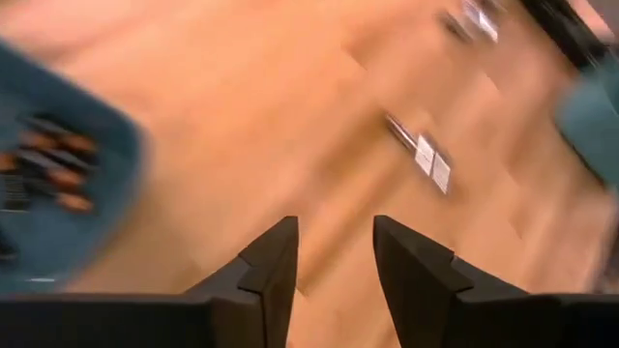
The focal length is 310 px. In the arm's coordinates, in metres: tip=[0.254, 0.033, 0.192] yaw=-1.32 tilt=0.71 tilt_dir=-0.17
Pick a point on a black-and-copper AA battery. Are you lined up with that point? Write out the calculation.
Black-and-copper AA battery: at (15, 203)
Going straight down, the gripper lands at: (251, 254)
Gap right in the picture ≈ -0.184 m
Gap up in the picture ≈ 0.035 m
Picture right, in the arm's axes = (cos(yaw), sin(yaw)) = (cos(-1.32), sin(-1.32)) = (0.248, -0.969)
Picture up, in the arm's axes = (-sin(yaw), cos(yaw)) = (0.969, 0.248)
Move = gap right × picture right + gap up × picture up = -0.184 × (0.248, -0.969) + 0.035 × (0.969, 0.248) = (-0.012, 0.187) m
New position = tip + move = (0.254, 0.033) + (-0.012, 0.187) = (0.242, 0.220) m
Length of the move = √((-0.012)² + 0.187²) = 0.187 m
Lined up (within 0.02 m)? 0.187 ≥ 0.02, so no
